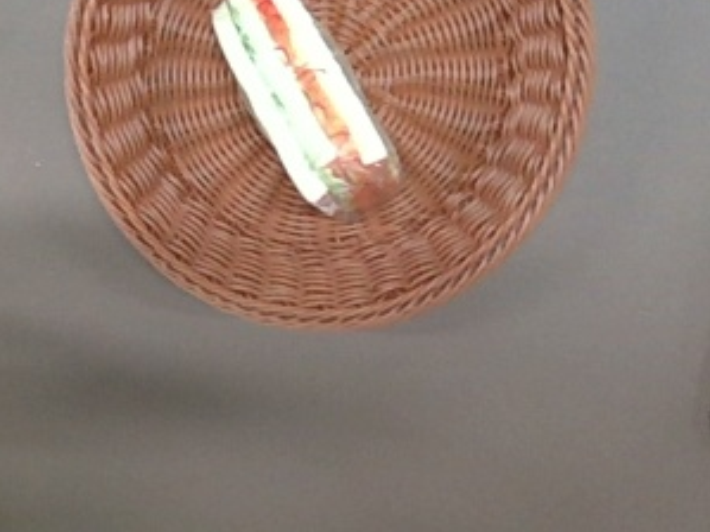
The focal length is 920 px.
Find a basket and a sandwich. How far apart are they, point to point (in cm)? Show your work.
Basket: at (188, 191), depth: about 58.4 cm
Sandwich: at (307, 89), depth: about 47.9 cm
Gap in the image plane: about 7.8 cm
Depth gap = 58.4 - 47.9 = 10.5 cm
Straight-line distance = sqrt(gap in the image plane^2 + depth gap^2) = sqrt(7.8^2 + 10.5^2) = 13.1 cm
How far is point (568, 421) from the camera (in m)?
0.640
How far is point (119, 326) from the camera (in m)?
0.632
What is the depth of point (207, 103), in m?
0.566
